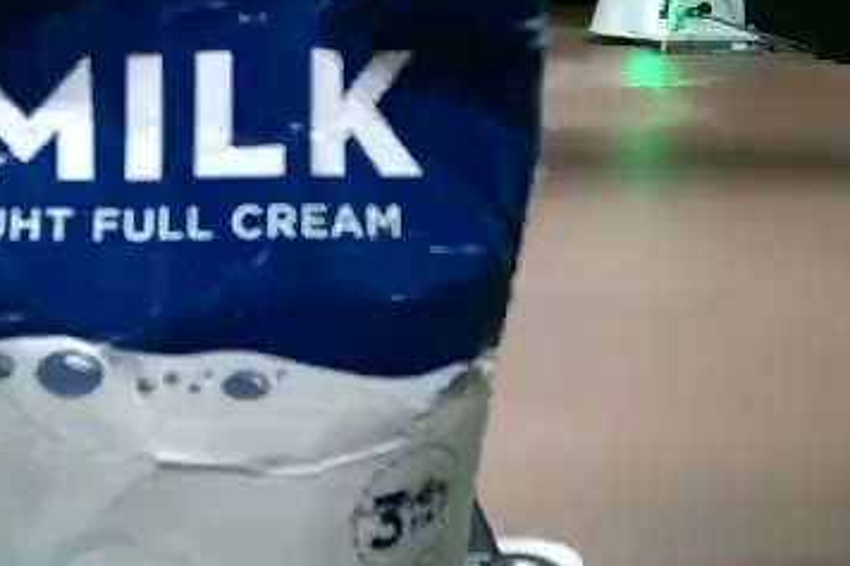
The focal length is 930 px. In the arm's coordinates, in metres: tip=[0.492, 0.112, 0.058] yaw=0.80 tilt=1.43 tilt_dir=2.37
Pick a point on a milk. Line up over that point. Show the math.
Milk: pixel (189, 142)
Where the gripper would land: below the image
Offset right in the image: about 0.002 m
Offset up in the image: about -0.065 m (measured in the arm's xy plane; from this camera angle, the point appears above the landing spot)
Image right, in the arm's axes = (cos(yaw), sin(yaw)) = (cos(0.80), sin(0.80)) = (0.697, 0.717)
Image up, in the arm's axes = (-sin(yaw), cos(yaw)) = (-0.717, 0.697)
Move = offset right * image right + offset up * image up = 0.002 * (0.697, 0.717) + (-0.065) * (-0.717, 0.697) = (0.048, -0.044) m
Target = tip + move = (0.492, 0.112) + (0.048, -0.044) = (0.540, 0.068) m
Distance to move = sqrt(0.048^2 + (-0.044)^2) = 0.065 m
Lined up before moving (within 0.02 m)? 0.065 >= 0.02, so no
